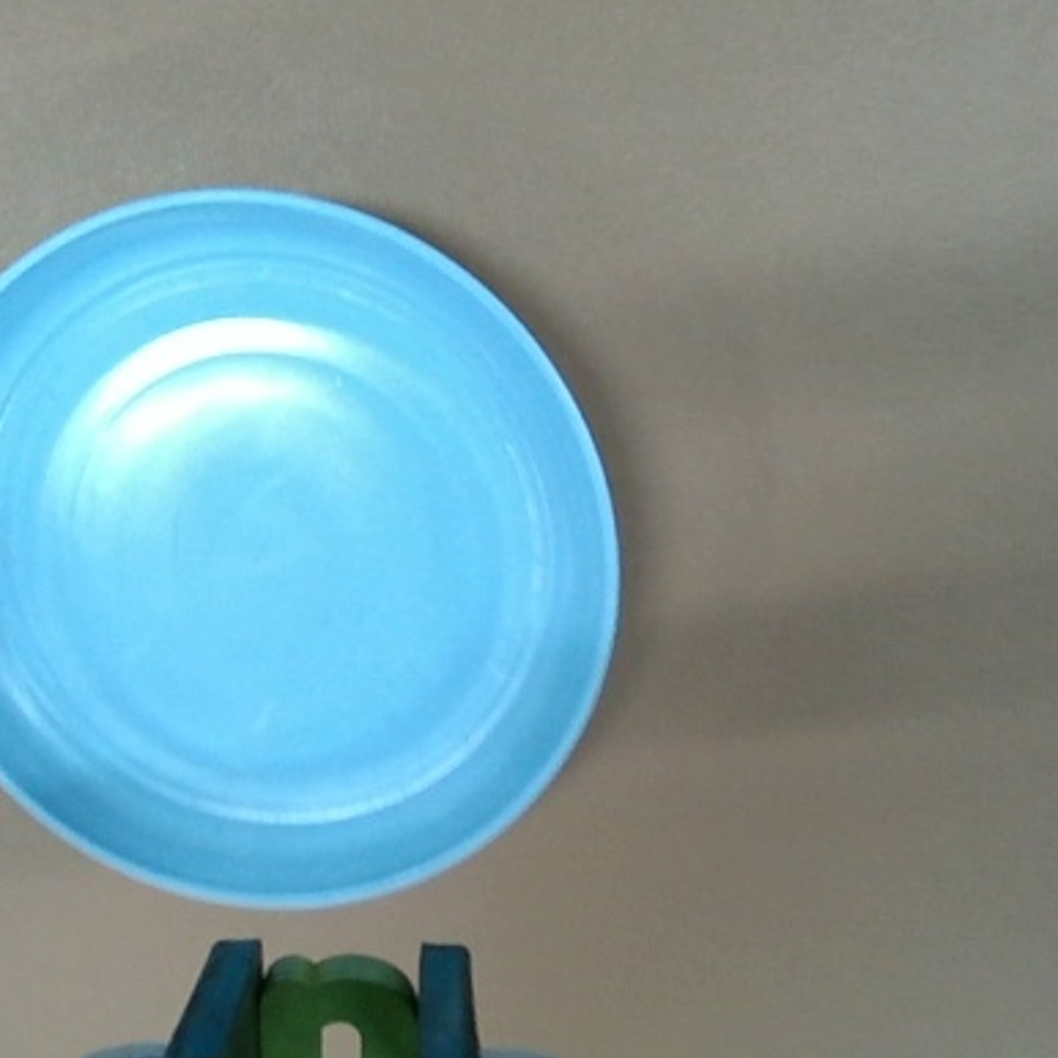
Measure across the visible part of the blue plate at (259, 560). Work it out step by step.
True span ≈ 19.8 cm
Edge pixels: (256, 193), (256, 903)
Apparent span = 903 - 193 = 710 px
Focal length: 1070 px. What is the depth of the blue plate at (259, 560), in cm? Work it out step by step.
Depth = focal length · true span / apparent span = 1070 · 19.8 / 710 = 29.8 cm
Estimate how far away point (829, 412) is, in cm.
28.5
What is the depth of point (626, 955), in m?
0.345
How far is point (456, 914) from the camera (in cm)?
34.6
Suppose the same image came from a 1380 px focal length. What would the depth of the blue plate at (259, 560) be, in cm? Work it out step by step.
Depth = focal length · true span / apparent span = 1380 · 19.8 / 710 = 38.5 cm
